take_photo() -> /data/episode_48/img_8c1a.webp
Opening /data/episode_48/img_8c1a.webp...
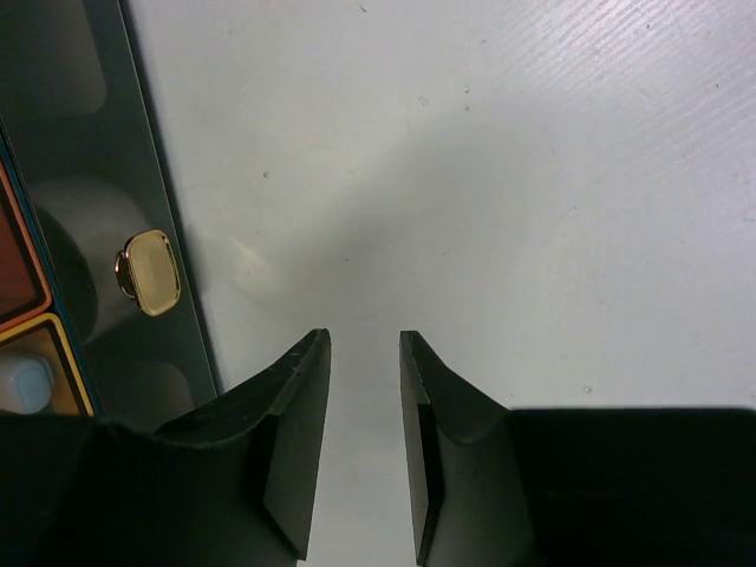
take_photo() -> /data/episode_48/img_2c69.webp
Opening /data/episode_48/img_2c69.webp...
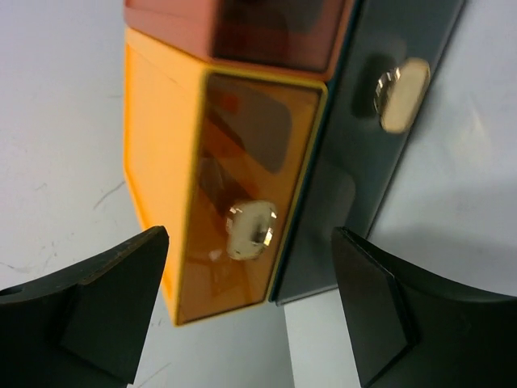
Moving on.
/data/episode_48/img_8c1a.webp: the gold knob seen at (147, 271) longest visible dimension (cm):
3.8
